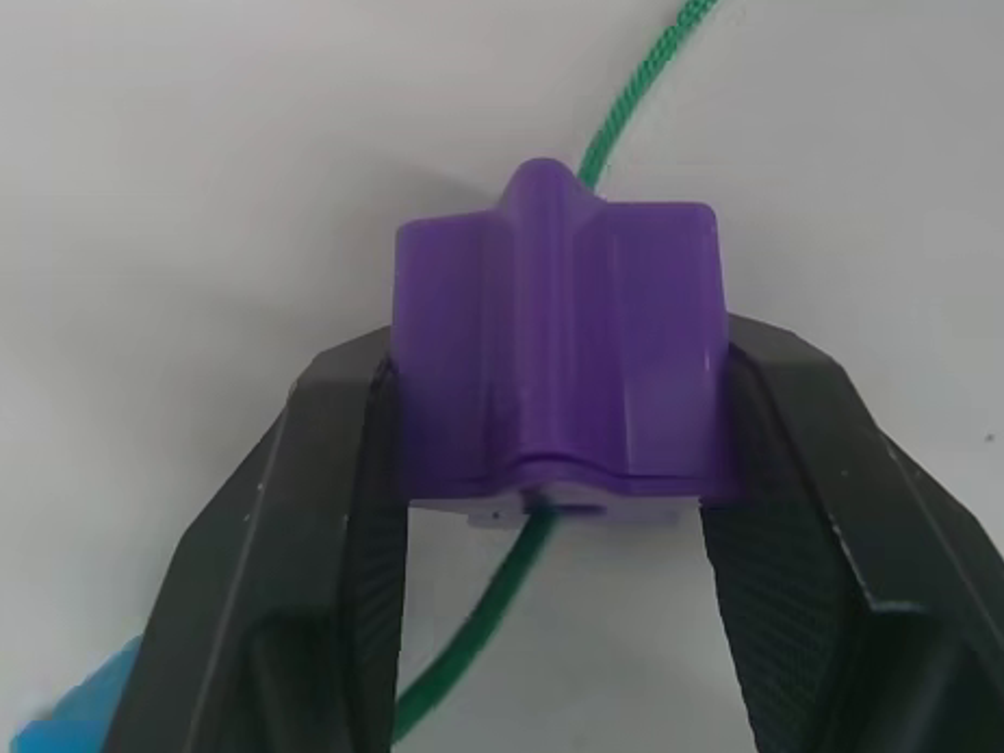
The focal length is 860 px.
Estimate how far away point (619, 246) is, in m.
0.08
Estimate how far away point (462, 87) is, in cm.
11.6
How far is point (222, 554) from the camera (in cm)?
6.2
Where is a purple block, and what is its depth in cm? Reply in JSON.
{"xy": [556, 356], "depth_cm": 7.3}
